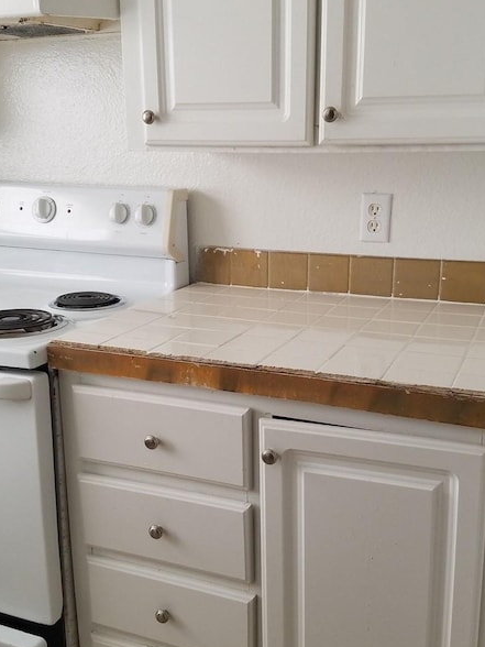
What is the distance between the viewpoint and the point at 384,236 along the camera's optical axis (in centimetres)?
174

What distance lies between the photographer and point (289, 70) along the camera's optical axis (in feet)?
4.79

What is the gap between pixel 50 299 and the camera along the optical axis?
1.86 m

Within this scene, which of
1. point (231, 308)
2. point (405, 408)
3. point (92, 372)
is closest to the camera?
point (405, 408)

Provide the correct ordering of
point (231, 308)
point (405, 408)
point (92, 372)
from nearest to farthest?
point (405, 408) → point (92, 372) → point (231, 308)

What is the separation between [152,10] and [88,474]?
946 millimetres

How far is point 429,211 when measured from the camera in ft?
5.55

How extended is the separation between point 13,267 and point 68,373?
76 centimetres

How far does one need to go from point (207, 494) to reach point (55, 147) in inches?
46.0

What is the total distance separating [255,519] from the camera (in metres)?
1.34

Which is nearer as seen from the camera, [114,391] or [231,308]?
[114,391]

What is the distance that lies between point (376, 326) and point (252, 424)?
1.24ft

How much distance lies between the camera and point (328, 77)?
142 centimetres

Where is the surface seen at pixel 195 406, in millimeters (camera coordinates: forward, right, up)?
(1321, -84, -148)

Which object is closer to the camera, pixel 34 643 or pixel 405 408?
pixel 405 408

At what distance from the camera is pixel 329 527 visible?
1.26 metres

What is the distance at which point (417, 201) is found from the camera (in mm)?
1699

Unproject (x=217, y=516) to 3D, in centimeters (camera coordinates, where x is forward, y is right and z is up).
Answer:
(136, -5, -35)

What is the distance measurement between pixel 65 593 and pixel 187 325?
24.4 inches

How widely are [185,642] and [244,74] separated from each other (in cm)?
113

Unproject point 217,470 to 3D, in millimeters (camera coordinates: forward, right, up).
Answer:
(1335, -45, -265)

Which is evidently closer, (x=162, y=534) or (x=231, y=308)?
(x=162, y=534)

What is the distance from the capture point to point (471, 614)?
119cm
